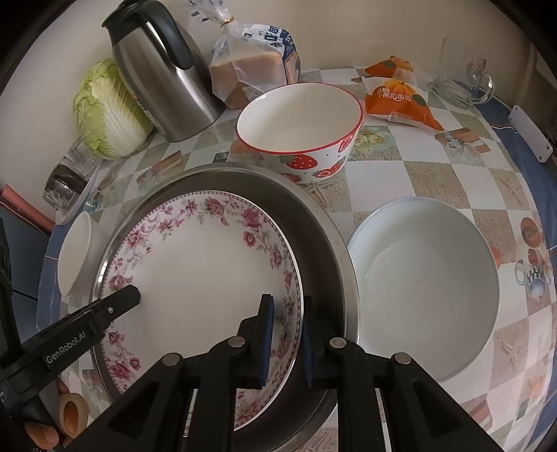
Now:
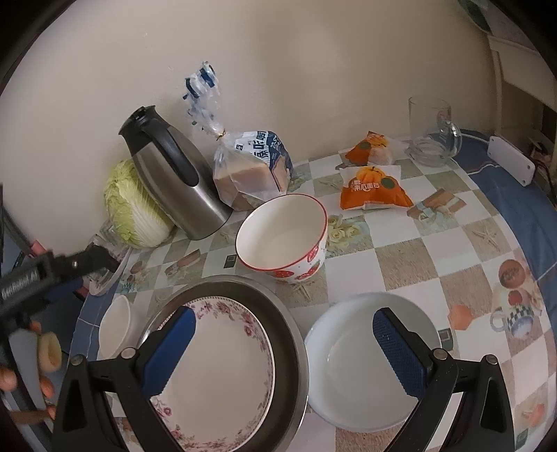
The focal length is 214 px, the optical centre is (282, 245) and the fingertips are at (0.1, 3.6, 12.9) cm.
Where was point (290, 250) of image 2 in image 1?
[312, 137]
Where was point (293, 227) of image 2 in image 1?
[312, 118]
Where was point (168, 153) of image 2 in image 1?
[163, 33]
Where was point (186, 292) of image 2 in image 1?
[165, 189]
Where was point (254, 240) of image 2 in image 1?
[263, 123]
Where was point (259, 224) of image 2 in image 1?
[270, 108]
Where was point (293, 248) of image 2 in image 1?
[317, 136]
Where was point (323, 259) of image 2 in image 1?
[346, 159]
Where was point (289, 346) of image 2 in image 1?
[315, 249]
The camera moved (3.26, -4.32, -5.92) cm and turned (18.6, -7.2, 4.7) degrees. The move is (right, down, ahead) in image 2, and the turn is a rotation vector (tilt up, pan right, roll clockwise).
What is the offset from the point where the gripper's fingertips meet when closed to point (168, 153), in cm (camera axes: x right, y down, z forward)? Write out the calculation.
In image 1: (163, 33)
Lens distortion: too large to triangulate
Estimated depth ≈ 25.2 cm
Right of the camera ≈ -16.2 cm
Down from the camera ≈ -13.1 cm
Offset = (right, down, depth) - fingertips = (-16.2, -13.1, 25.2) - (0.1, 3.6, 12.9) = (-16.3, -16.7, 12.3) cm
Is that point where the fingertips would close? no
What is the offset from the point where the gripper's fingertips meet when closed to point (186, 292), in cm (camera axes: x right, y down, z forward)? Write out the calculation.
In image 1: (165, 189)
Lens distortion: too large to triangulate
Estimated depth ≈ 25.2 cm
Right of the camera ≈ -12.4 cm
Down from the camera ≈ 6.1 cm
Offset = (right, down, depth) - fingertips = (-12.4, 6.1, 25.2) - (0.1, 3.6, 12.9) = (-12.5, 2.5, 12.3) cm
Is that point where the fingertips would close? no
